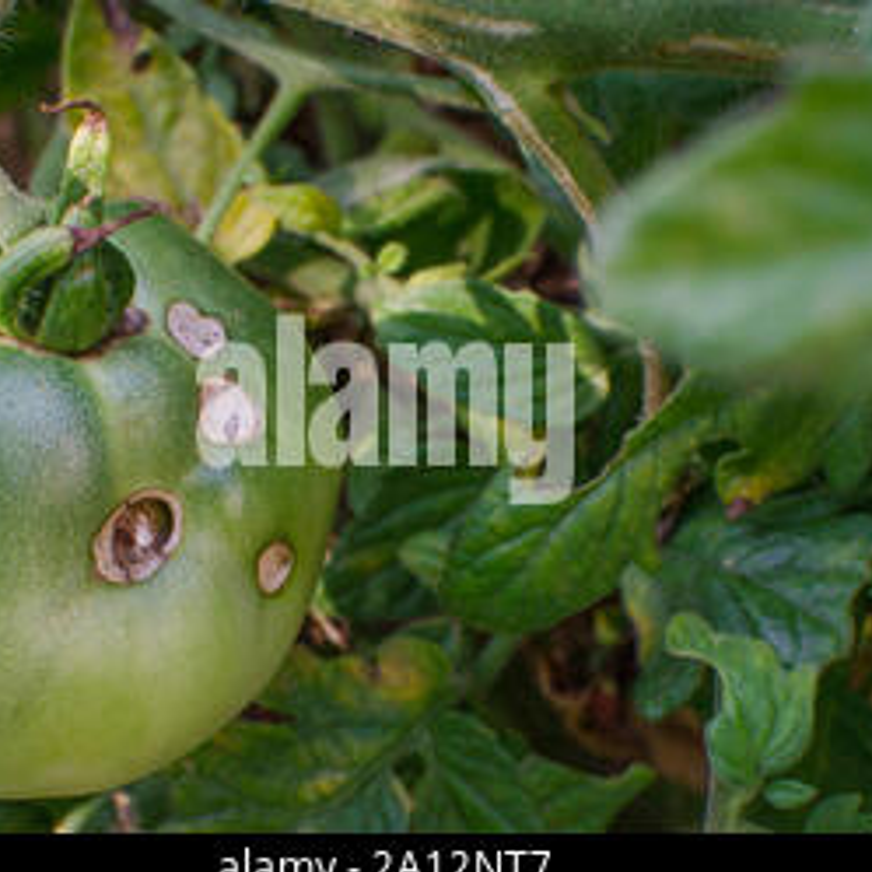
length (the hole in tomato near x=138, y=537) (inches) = 0.5
